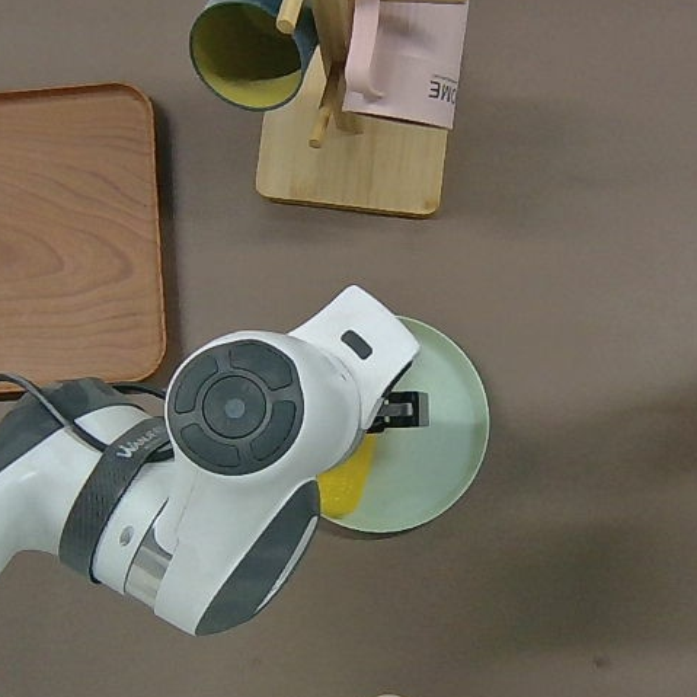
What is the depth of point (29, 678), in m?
0.834
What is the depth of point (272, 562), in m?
0.549
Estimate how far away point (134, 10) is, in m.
0.882
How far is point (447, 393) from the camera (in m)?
0.852
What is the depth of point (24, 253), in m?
0.856
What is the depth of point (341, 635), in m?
0.841
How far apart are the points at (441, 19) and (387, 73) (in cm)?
5.3
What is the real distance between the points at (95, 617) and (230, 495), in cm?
39.2
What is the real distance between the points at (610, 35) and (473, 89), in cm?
13.1
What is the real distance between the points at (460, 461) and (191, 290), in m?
0.277
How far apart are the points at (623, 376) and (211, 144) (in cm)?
41.4
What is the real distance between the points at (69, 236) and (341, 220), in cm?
23.4
